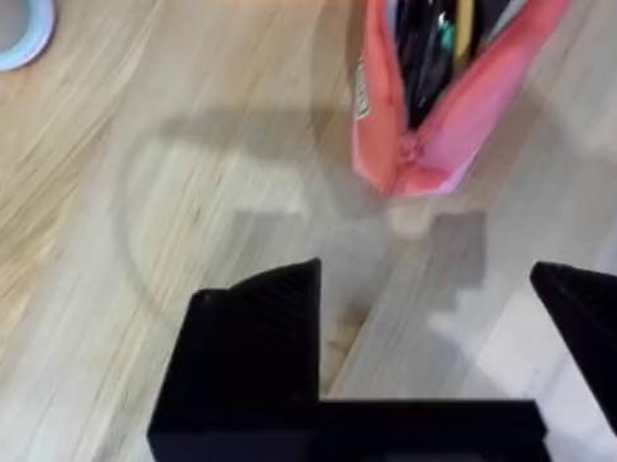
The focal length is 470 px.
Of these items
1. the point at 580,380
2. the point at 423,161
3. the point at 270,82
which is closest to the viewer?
the point at 423,161

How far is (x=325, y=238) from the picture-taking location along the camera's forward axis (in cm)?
34.6

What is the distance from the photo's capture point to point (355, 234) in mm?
346

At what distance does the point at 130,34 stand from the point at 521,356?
371 millimetres

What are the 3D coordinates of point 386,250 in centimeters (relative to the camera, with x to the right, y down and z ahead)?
(5.8, 1.5, 34.7)

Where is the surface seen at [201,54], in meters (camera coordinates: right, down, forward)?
(-0.075, -0.124, 0.332)

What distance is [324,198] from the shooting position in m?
0.34

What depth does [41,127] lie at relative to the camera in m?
0.33

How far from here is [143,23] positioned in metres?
0.33

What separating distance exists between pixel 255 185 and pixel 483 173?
0.555 ft

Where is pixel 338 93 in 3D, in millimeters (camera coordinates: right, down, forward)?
(22, -99, 337)

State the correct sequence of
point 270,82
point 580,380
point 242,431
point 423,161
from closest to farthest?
point 242,431 → point 423,161 → point 270,82 → point 580,380

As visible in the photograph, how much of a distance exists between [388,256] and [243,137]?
5.39 inches

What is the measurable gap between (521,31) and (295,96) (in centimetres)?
15.1

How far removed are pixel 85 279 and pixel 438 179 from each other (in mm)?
259

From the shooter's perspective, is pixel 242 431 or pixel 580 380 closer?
pixel 242 431

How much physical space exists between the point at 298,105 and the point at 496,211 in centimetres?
16.6

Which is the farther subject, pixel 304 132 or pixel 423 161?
pixel 304 132

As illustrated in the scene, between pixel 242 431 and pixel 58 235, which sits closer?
pixel 242 431

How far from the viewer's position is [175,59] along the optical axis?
0.33m

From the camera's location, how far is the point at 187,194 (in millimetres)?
341

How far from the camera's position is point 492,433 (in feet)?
0.33

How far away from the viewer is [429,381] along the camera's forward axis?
14.01 inches
